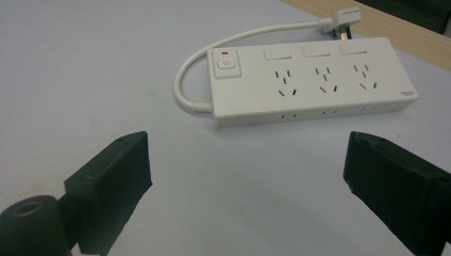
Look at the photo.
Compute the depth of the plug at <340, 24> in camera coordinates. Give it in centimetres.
around 26.8 centimetres

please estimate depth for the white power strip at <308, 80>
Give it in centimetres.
around 23.9 centimetres

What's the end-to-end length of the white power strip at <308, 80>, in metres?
around 0.246 metres

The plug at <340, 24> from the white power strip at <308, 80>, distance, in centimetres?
around 9.1 centimetres

